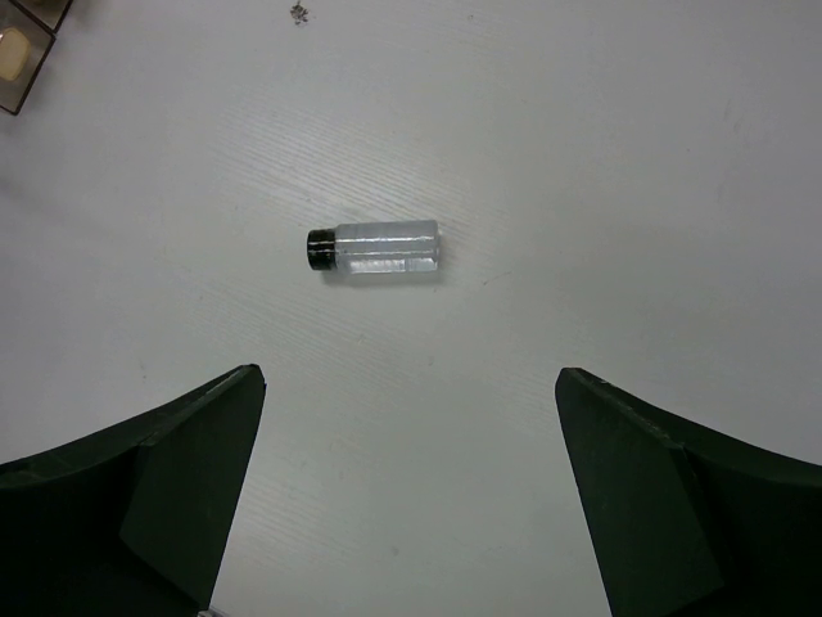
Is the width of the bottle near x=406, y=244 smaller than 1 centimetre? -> nope
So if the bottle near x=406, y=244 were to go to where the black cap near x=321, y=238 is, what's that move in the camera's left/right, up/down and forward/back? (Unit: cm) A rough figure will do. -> 6 centimetres left, 1 centimetre up and 1 centimetre forward
